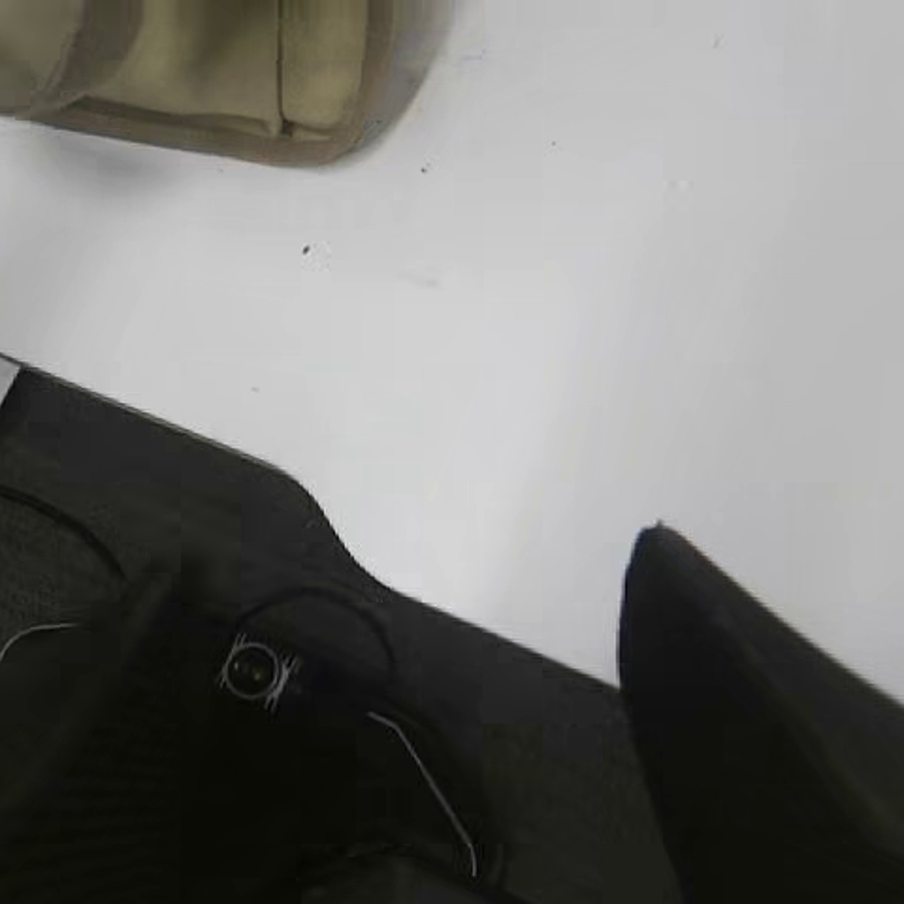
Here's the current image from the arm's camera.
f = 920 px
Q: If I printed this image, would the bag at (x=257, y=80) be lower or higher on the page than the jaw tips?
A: higher
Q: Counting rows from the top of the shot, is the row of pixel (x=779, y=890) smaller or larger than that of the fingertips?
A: larger
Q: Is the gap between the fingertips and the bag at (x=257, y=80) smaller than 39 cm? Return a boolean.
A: true
